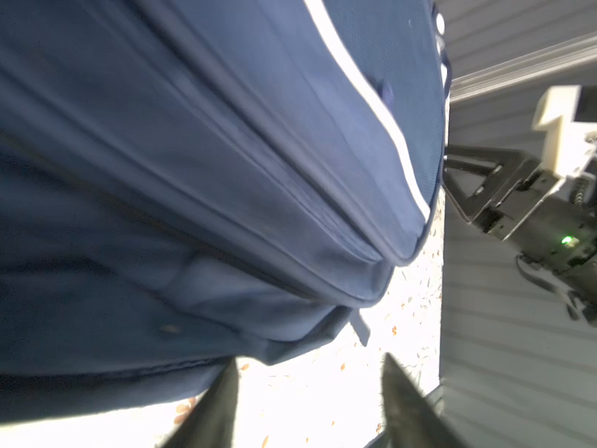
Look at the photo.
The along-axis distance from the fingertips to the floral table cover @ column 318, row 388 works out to 10.5 cm.
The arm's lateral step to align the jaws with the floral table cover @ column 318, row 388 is 1.3 cm to the right.
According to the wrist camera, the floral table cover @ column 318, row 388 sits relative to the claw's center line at 18.1 cm down.
